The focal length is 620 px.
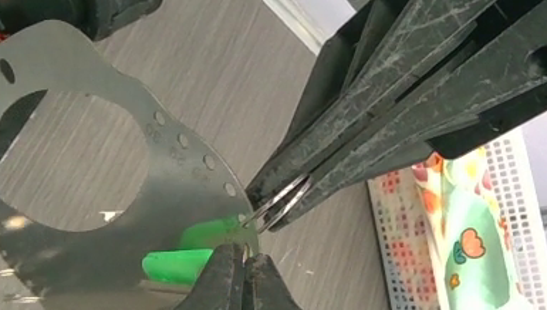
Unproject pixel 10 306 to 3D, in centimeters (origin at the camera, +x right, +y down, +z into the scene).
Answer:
(-20.0, 11.5, 45.4)

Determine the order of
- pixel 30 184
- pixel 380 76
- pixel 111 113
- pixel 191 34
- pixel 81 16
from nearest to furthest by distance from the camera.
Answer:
pixel 380 76 < pixel 81 16 < pixel 30 184 < pixel 111 113 < pixel 191 34

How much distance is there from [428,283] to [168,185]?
56.3 cm

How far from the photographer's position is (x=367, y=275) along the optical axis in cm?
73.4

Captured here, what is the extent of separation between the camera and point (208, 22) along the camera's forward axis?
2.138 ft

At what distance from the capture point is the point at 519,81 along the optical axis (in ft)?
0.512

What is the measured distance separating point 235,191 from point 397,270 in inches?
23.62

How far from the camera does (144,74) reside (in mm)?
583

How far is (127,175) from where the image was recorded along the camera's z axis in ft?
1.793

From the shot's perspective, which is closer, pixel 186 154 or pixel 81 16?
pixel 186 154

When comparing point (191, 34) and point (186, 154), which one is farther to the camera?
point (191, 34)

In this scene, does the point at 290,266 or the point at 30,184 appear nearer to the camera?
the point at 30,184

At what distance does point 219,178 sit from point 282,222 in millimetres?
20

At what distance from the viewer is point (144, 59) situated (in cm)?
58.8

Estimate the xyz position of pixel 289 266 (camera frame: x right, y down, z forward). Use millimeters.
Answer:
(16, 120, 655)

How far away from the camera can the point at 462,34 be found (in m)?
0.158

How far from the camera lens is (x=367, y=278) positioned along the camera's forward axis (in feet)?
2.402

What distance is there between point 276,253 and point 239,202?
1.624 feet

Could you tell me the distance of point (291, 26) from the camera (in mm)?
741

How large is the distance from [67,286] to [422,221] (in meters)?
0.526

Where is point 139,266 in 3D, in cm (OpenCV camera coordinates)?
(-3.9, 3.2, 17.6)

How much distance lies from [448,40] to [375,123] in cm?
2.7

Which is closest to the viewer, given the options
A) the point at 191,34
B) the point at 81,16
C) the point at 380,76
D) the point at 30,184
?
the point at 380,76
